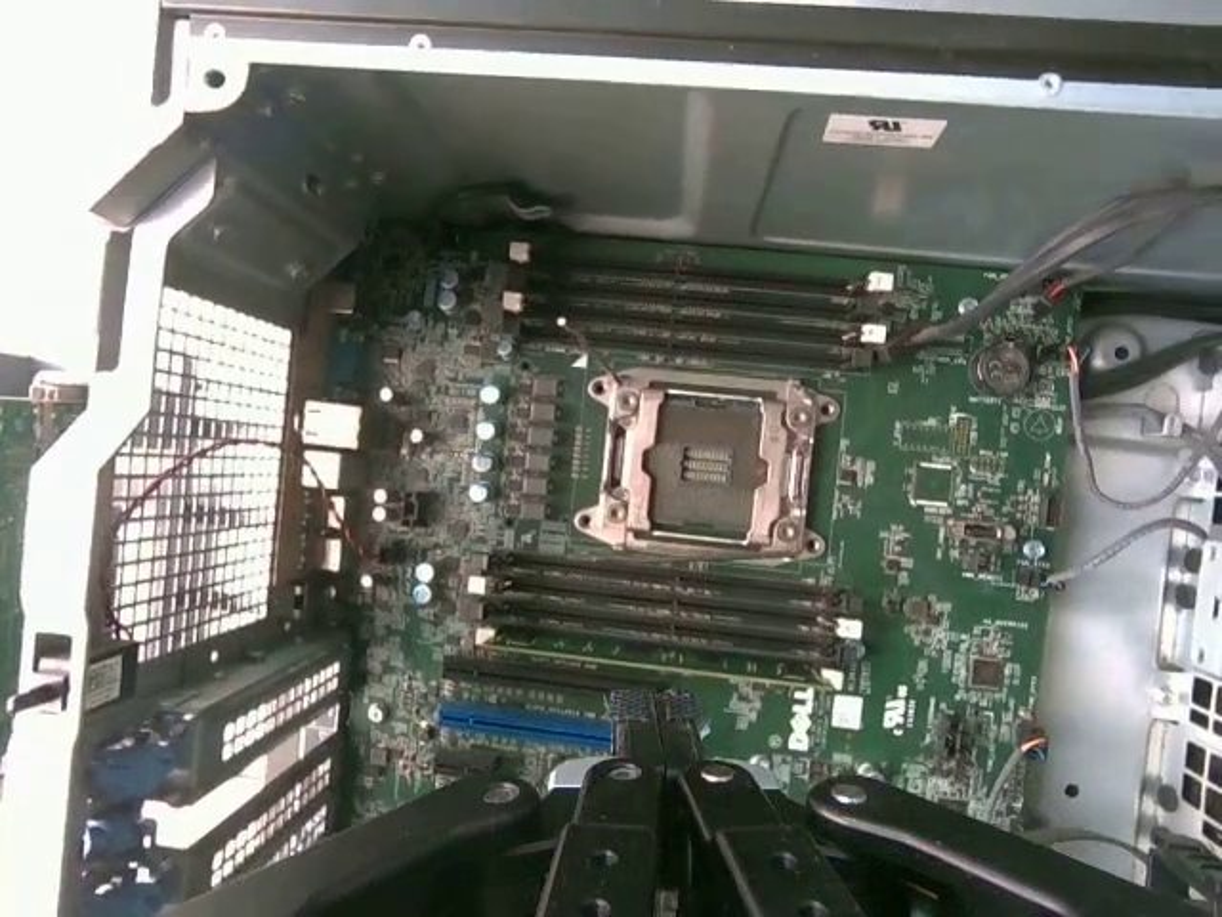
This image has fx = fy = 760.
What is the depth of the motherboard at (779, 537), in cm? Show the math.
Physical size: about 28.9 cm
Edge pixels: (359, 522), (1053, 547)
Apparent size = sqrt((1053 - 359)^2 + (547 - 522)^2) = 694 px
Depth = focal length * physical size / apparent size = 760 * 28.9 / 694 = 31.6 cm
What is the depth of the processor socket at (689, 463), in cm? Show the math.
Physical size: about 8.3 cm
Edge pixels: (604, 455), (808, 475)
Apparent size = sqrt((808 - 604)^2 + (475 - 455)^2) = 205 px
Depth = focal length * physical size / apparent size = 760 * 8.3 / 205 = 30.8 cm
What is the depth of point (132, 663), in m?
0.201
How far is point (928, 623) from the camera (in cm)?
30.5
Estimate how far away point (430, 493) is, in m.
0.323
